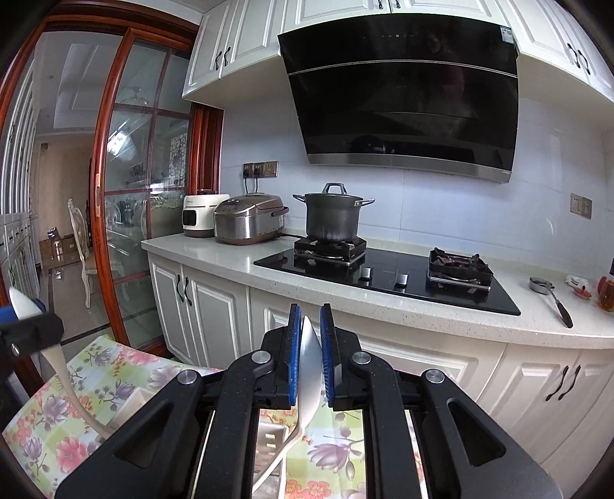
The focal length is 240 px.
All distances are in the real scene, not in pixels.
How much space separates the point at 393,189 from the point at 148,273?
4.836ft

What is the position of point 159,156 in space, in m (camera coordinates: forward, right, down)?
(1.161, -0.922, -0.601)

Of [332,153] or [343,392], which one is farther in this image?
[332,153]

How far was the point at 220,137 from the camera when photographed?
1.389m

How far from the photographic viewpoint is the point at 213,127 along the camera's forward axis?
1.358m

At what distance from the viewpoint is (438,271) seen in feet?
2.069

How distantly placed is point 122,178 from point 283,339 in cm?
143.6

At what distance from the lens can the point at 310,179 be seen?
3.813ft

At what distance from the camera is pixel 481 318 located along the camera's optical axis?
410mm

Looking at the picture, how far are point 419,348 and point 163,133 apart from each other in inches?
65.19

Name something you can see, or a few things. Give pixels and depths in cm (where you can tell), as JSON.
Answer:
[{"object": "small ladle", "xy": [553, 296]}, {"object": "grey pot", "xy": [333, 215], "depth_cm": 76.9}, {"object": "red-framed glass door", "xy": [127, 192]}, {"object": "counter", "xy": [422, 307], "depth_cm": 47.8}, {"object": "basket", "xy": [269, 441], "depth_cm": 15.3}]

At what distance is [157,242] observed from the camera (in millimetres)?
1039

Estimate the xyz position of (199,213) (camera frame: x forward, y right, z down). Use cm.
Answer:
(108.7, -54.6, -20.3)

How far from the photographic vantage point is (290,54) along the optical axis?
2.294 ft

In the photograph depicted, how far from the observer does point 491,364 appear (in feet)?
1.319

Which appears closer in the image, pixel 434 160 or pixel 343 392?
pixel 343 392

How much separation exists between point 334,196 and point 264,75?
747mm

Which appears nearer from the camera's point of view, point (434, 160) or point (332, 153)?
point (434, 160)
